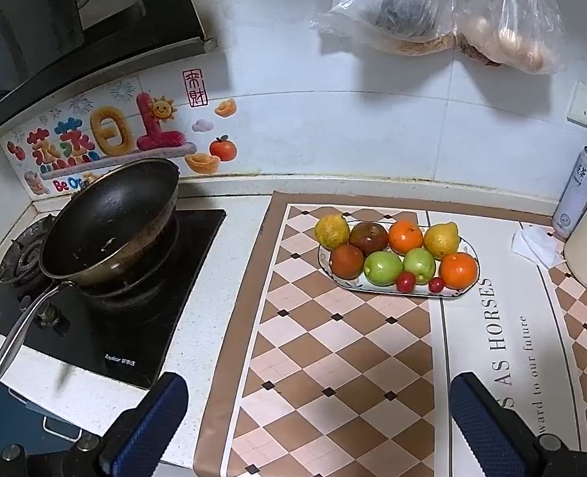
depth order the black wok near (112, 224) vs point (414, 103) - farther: the black wok near (112, 224)
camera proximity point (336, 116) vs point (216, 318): point (216, 318)
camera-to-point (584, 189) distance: 44.4 cm
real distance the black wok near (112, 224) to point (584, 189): 99.0 cm
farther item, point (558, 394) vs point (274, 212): point (274, 212)
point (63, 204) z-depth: 83.3 cm
